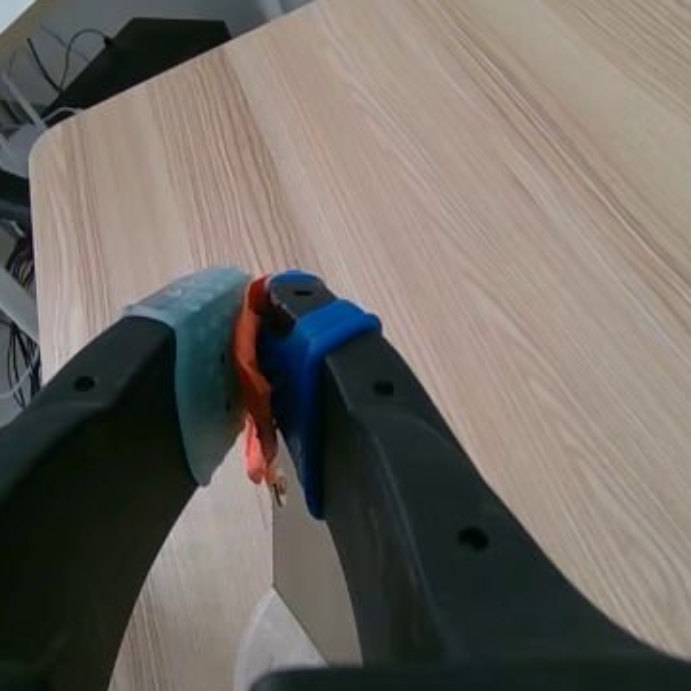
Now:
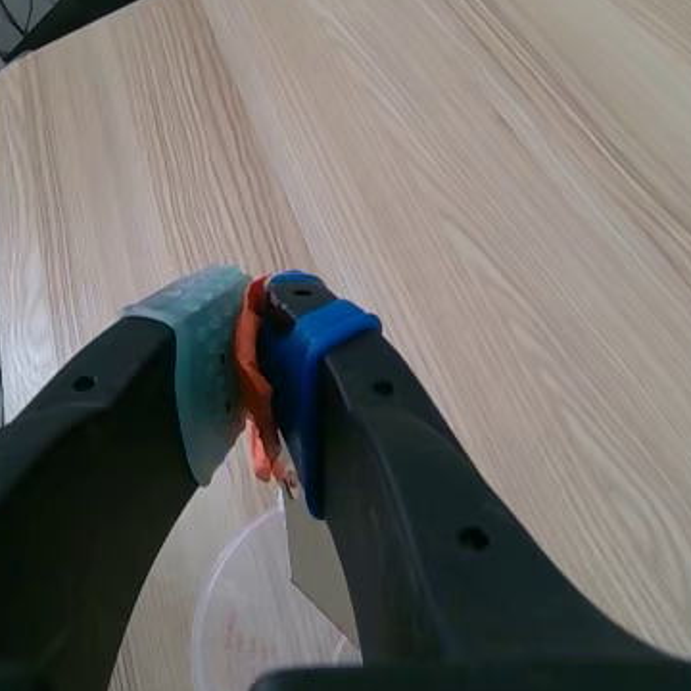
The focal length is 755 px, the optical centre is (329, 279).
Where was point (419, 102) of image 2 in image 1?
[442, 167]
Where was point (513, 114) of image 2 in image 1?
[531, 179]
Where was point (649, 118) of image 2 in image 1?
[661, 185]
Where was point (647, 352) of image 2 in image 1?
[661, 409]
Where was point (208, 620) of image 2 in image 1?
[247, 661]
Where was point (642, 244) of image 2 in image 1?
[655, 306]
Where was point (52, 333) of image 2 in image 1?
hidden
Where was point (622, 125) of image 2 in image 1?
[636, 192]
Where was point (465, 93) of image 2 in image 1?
[486, 159]
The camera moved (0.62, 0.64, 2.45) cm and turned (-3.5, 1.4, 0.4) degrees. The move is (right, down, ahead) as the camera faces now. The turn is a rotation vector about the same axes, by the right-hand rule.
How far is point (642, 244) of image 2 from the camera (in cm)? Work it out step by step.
Same point in image 1: (655, 306)
Lens distortion: small
Corrected for the turn = (655, 306) rotated by (3.5, -1.4, -0.4) degrees = (633, 258)
Disparity in y = 258 - 244 = 14 px
Pixels from centre = 258 - 279 = -21 px
Depth = (focal length * move down - pixels from centre * move ahead) / disparity = (755 * 0.64 - (-21) * 2.45) / 14 = (483.2 - (-51.45)) / 14 = 534.65 / 14 = 38.2 cm
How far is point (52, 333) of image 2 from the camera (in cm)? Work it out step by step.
Same point in image 1: hidden, so can't triangulate
Depth by eye ~ 46.8 cm
